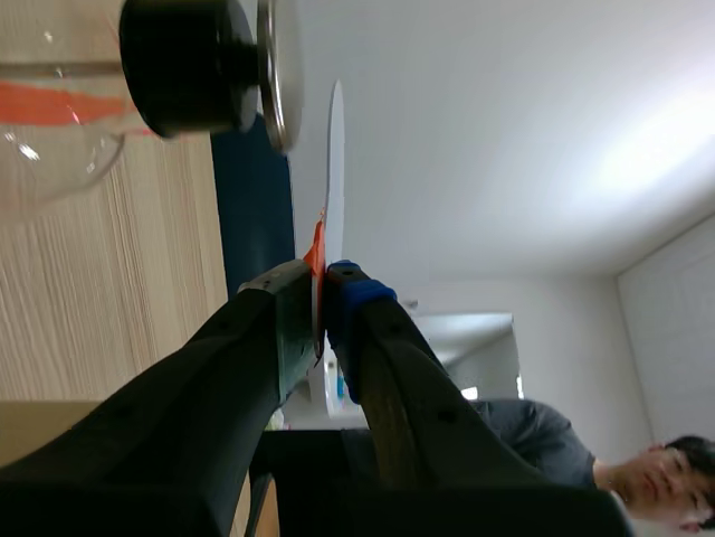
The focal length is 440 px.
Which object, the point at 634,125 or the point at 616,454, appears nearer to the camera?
the point at 634,125

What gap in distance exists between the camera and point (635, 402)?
2454 millimetres

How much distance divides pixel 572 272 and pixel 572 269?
0.153 ft

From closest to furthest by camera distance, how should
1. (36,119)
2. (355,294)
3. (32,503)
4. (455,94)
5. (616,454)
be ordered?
1. (32,503)
2. (355,294)
3. (36,119)
4. (455,94)
5. (616,454)

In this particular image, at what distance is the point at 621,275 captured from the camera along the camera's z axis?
263.6 cm

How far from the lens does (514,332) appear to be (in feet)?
8.547

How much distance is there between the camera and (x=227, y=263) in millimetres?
567

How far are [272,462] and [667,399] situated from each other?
2.166 meters

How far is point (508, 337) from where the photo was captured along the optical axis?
104.57 inches

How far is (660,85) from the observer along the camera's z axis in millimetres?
1230

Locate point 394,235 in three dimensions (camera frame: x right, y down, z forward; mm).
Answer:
(146, -147, 2102)

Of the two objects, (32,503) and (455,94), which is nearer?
(32,503)

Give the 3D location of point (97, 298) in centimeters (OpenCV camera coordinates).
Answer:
(-17.3, 2.1, 28.1)

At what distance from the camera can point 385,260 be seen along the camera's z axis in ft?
7.852

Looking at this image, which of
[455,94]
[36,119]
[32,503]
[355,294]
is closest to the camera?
[32,503]

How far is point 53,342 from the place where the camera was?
239 millimetres

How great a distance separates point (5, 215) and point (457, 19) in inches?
41.79

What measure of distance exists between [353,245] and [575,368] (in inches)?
58.89

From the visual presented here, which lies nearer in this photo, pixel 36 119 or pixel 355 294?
pixel 355 294

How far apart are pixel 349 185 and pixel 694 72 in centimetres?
111.5

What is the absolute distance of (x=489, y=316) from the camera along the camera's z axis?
263.3 centimetres

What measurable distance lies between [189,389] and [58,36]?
0.920 feet

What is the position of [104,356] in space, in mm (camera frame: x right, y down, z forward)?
(-172, 60, 286)
